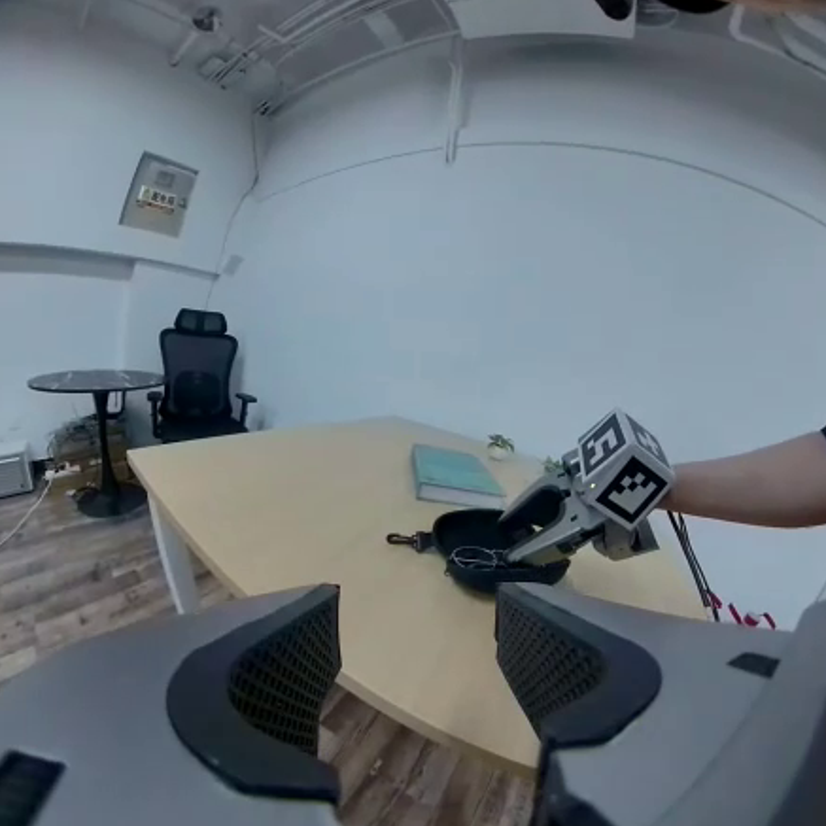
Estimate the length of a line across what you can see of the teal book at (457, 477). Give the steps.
Real size ≈ 17.3 cm
Edge pixels: (415, 471), (497, 484)
Size in the image = sqrt((497 - 415)^2 + (484 - 471)^2) = 83 px
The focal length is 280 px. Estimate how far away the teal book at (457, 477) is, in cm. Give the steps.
Depth = focal length * real size / size in the image = 280 * 17.3 / 83 = 58.4 cm
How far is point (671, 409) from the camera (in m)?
0.850
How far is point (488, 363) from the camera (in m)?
1.135
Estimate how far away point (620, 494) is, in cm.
21.6
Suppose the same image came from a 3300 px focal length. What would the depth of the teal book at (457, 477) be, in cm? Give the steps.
Depth = focal length * real size / size in the image = 3300 * 17.3 / 83 = 687.8 cm
